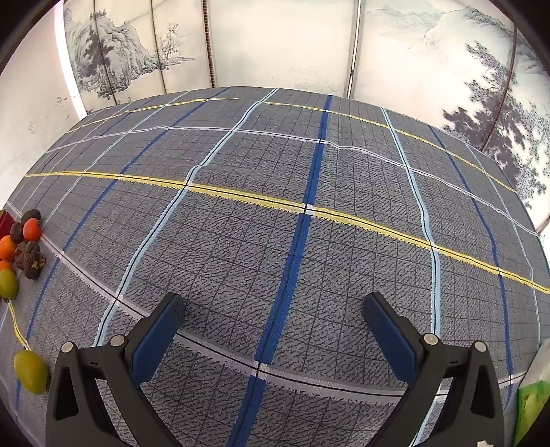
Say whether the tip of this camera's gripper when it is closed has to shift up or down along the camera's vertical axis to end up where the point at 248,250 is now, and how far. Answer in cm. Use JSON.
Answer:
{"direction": "up", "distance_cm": 2.6}

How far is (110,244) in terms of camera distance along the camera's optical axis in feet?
0.44

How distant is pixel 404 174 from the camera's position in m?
0.18

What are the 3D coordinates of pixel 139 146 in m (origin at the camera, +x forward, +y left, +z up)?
(0.223, 0.180, 0.116)

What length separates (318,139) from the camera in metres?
0.21

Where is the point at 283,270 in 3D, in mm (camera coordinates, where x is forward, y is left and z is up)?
(124, -5, -22)

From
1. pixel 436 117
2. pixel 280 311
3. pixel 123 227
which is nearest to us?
pixel 280 311

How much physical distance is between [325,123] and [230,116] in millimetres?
129

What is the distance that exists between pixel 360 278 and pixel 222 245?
0.09 metres

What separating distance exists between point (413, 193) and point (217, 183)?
180 mm

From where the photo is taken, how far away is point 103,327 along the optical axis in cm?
9.6

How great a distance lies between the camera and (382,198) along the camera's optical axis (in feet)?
0.53

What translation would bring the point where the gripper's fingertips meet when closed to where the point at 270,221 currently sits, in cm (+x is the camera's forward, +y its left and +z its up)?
(1.7, 0.3, 4.5)

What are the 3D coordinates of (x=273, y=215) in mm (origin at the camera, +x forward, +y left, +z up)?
(149, 0, 13)

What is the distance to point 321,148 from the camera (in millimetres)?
203

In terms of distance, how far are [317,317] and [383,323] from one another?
0.120 ft

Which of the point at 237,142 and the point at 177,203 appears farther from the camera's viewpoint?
the point at 237,142

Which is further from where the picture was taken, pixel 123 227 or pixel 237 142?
pixel 237 142

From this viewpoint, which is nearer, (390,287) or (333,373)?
(333,373)

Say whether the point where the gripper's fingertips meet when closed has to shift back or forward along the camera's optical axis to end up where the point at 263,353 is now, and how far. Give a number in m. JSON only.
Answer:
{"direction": "back", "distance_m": 0.034}

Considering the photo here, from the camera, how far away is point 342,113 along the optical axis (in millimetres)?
270

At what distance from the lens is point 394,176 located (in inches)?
7.09

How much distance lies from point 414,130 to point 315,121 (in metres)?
0.18

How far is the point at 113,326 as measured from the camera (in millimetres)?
97

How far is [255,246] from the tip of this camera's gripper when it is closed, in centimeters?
3.1

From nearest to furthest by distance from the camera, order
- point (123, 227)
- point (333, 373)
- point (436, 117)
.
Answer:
point (333, 373) → point (123, 227) → point (436, 117)

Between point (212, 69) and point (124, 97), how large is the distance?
2.808ft
